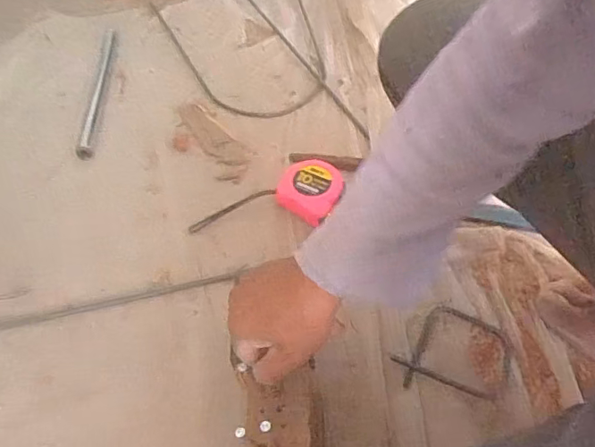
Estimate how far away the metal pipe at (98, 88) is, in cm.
88.0
